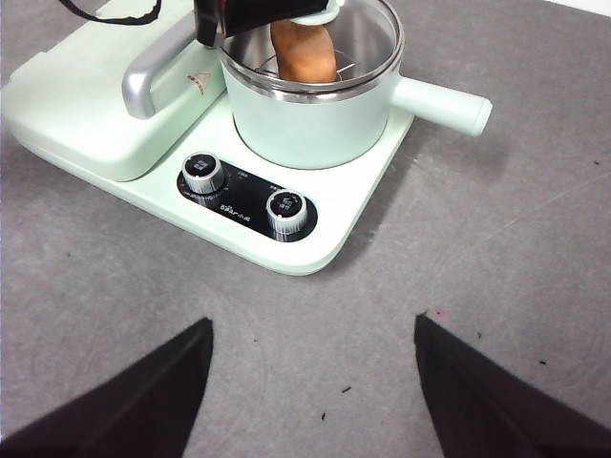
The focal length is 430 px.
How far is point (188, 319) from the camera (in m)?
0.38
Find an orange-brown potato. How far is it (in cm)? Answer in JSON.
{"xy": [303, 51], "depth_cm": 35.1}
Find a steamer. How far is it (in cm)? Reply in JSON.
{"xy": [315, 112], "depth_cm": 33.5}
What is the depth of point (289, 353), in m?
0.36
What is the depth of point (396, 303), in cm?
38.5
